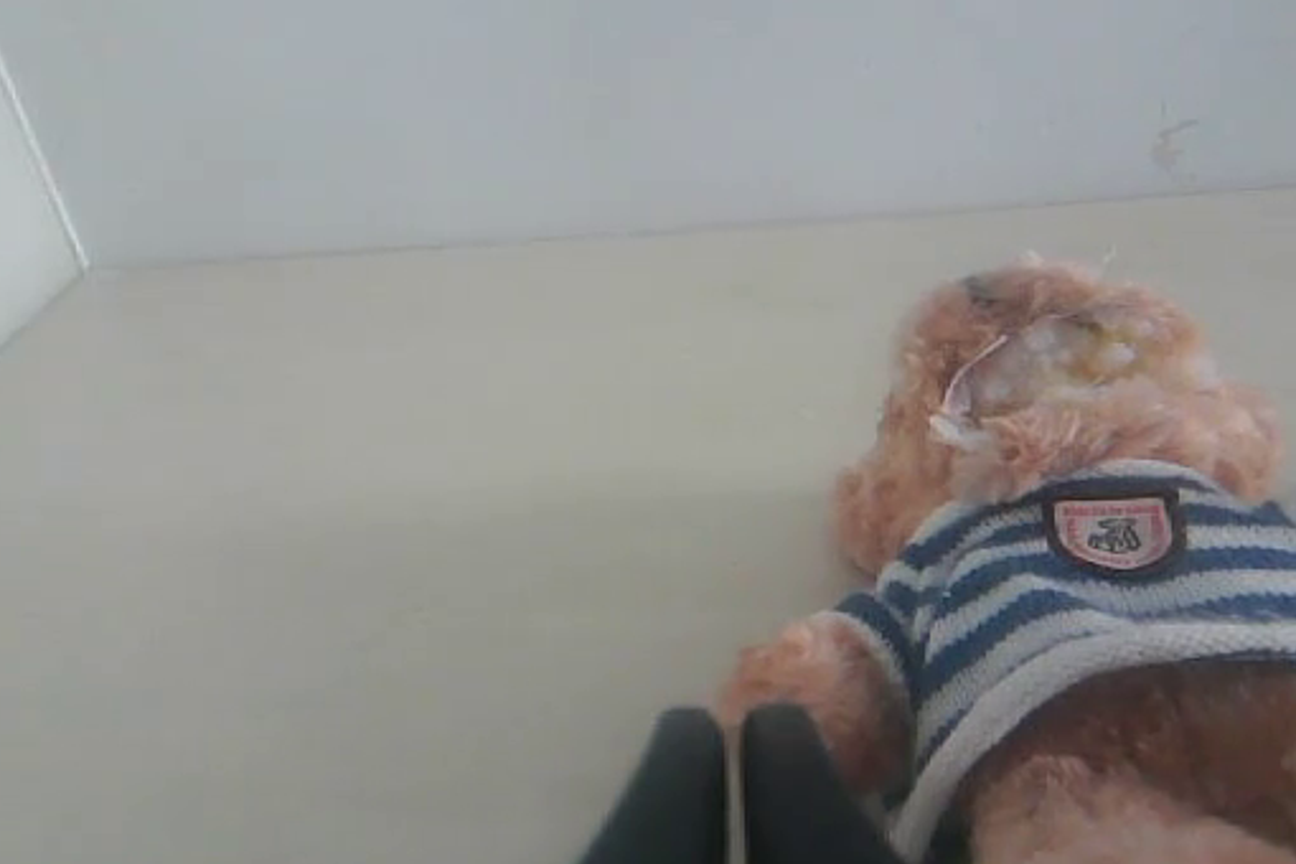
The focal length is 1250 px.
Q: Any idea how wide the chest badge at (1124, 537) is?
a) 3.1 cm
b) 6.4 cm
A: a
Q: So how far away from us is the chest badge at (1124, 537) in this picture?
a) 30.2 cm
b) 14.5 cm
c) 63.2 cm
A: a
